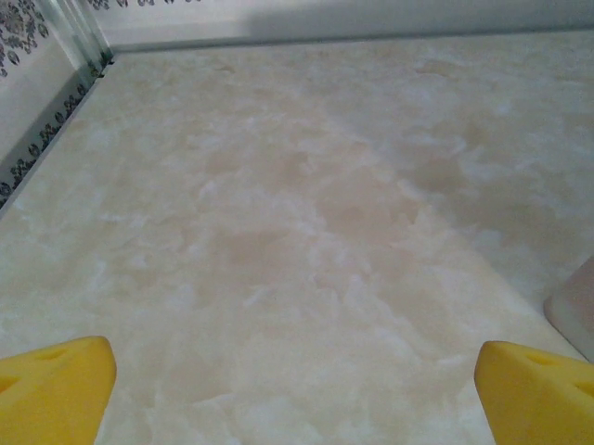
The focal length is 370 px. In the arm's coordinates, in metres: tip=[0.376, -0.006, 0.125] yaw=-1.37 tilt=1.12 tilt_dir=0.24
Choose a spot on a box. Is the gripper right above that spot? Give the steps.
Box: pixel (575, 311)
Spot straight below the gripper: (312, 432)
Error right in the image ~ 0.138 m
Error up in the image ~ 0.050 m
Image right, in the arm's axes = (cos(yaw), sin(yaw)) = (cos(-1.37), sin(-1.37)) = (0.199, -0.980)
Image up, in the arm's axes = (-sin(yaw), cos(yaw)) = (0.980, 0.199)
Move = error right * image right + error up * image up = 0.138 * (0.199, -0.980) + 0.050 * (0.980, 0.199) = (0.076, -0.125) m
Target = tip + move = (0.376, -0.006) + (0.076, -0.125) = (0.452, -0.131) m
Length of the move = sqrt(0.076**2 + (-0.125)**2) = 0.146 m
Lined up (within 0.02 m)? 0.146 >= 0.02, so no
